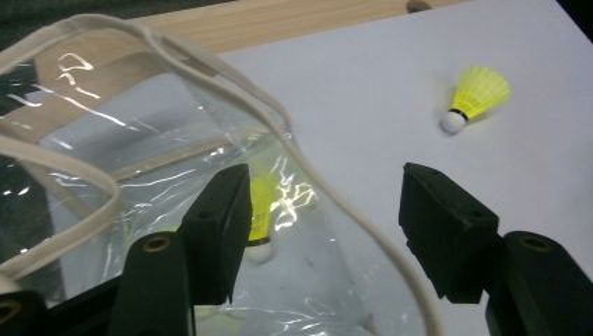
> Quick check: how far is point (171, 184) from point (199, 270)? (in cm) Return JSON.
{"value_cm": 26.3}
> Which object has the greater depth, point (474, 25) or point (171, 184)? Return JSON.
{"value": "point (474, 25)"}
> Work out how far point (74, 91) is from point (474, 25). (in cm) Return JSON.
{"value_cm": 53.7}
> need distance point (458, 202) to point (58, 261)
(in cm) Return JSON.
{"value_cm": 33.4}
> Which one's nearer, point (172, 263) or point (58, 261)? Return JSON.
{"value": "point (172, 263)"}
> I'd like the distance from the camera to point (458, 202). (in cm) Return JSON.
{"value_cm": 7.7}
